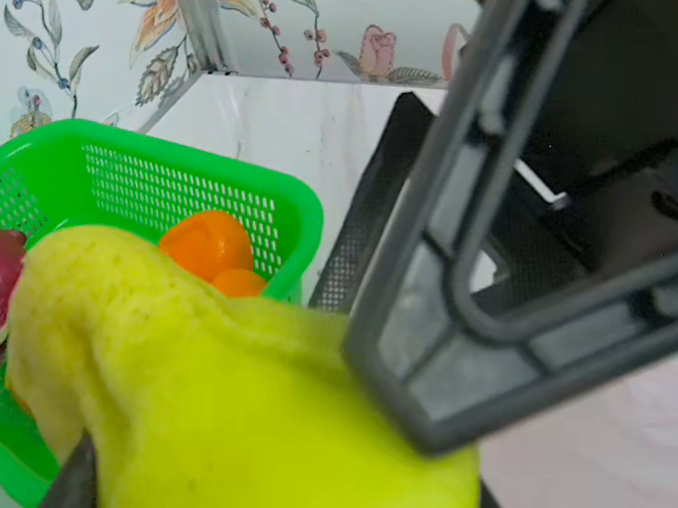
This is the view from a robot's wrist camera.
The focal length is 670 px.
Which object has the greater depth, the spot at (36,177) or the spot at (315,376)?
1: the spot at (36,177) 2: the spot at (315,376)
1

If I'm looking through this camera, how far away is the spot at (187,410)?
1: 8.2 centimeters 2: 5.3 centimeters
1

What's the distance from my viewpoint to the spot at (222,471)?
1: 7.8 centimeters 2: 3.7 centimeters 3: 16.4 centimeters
1

